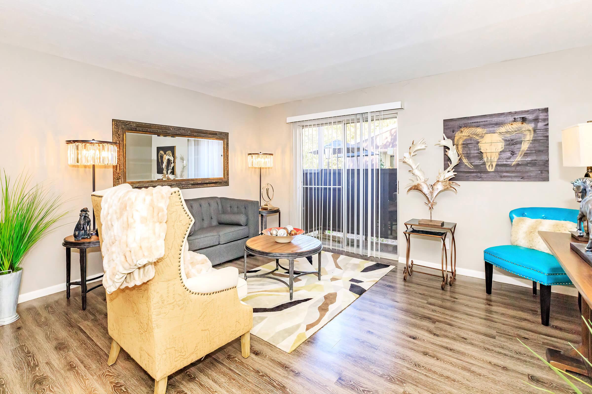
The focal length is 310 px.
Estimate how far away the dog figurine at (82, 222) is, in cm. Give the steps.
Edges: (81, 209), (82, 238)
Actual size ≈ 29.4 cm
Size in pixels = √((82 - 81)² + (238 - 209)²) = 29 px
Distance = focal length × actual size / size in pixels = 310 × 29.4 / 29 = 314.3 cm
